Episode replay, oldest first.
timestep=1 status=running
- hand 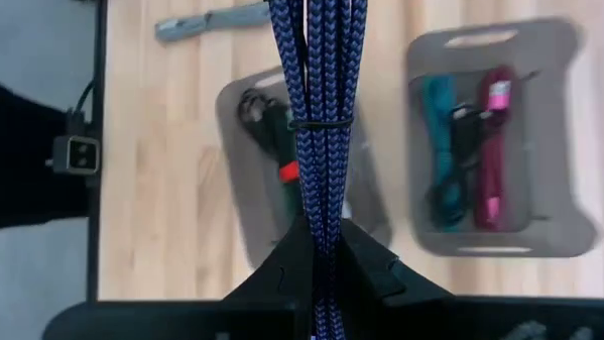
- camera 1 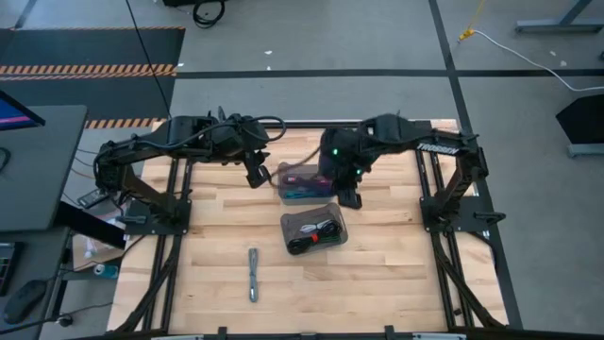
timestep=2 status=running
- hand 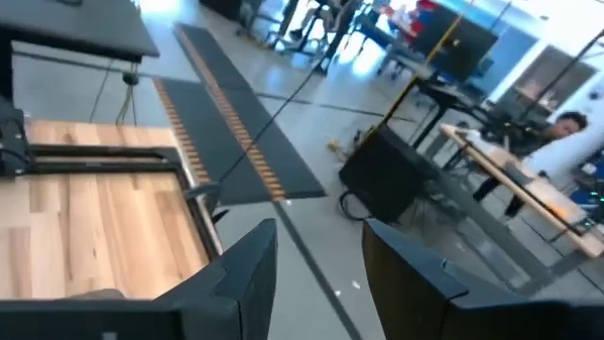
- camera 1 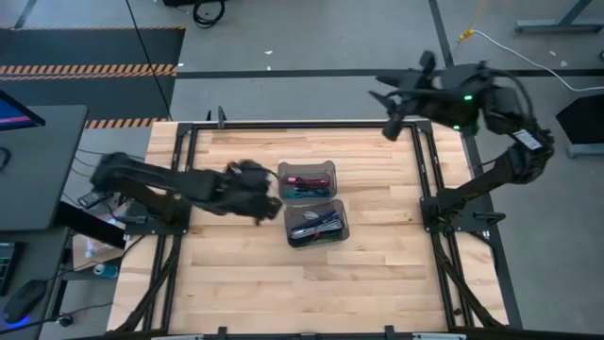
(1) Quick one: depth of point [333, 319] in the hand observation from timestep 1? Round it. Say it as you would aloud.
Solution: nine centimetres
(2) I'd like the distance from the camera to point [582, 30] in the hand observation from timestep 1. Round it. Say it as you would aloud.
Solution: thirty-five centimetres
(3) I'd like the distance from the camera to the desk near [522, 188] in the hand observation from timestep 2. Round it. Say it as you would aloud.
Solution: two hundred twenty-four centimetres
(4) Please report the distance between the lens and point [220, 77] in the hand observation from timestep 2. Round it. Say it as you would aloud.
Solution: three hundred fifty-two centimetres
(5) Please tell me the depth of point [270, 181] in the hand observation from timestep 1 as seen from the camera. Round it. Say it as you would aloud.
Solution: forty centimetres
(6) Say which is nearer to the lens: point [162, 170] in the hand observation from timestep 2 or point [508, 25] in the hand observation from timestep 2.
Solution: point [162, 170] in the hand observation from timestep 2
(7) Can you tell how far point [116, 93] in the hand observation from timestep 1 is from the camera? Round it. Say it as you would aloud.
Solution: forty-six centimetres
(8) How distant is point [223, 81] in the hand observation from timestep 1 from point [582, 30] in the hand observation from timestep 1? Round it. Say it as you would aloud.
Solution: forty centimetres
